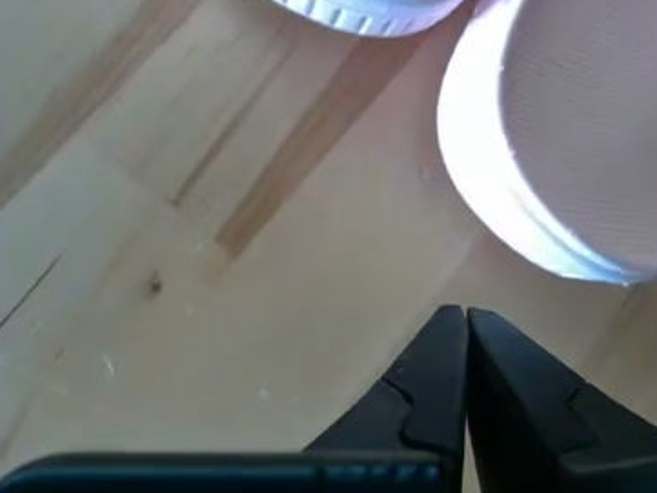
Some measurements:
- between the spot at [168, 291] and the spot at [552, 108] which is further from camera
- the spot at [168, 291]
- between the spot at [113, 142] and the spot at [505, 482] which is further from camera
- the spot at [113, 142]
- How far off is the pale pink slides at [654, 104] from whoever took this picture? Round it.
- ~0.13 metres
- what depth is the spot at [626, 150] at
Round it.
- ~0.13 metres
- Please tell me the depth of the spot at [0, 191] as seen from the camera. Round it.
- ~0.14 metres
- Checking: how far is the spot at [466, 173] from my camera right now? Round it.
- ~0.13 metres
